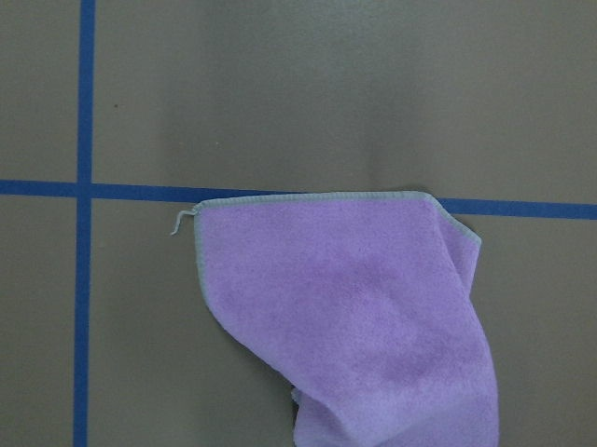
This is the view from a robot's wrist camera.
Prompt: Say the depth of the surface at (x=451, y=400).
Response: 0.254 metres

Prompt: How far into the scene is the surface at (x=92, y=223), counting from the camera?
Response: 0.295 metres

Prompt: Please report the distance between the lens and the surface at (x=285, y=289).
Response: 0.275 metres

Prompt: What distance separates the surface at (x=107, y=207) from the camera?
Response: 0.294 metres

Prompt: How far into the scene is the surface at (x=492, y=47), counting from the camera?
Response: 0.279 metres

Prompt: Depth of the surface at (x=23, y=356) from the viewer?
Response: 0.302 metres

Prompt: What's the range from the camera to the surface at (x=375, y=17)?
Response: 0.281 metres

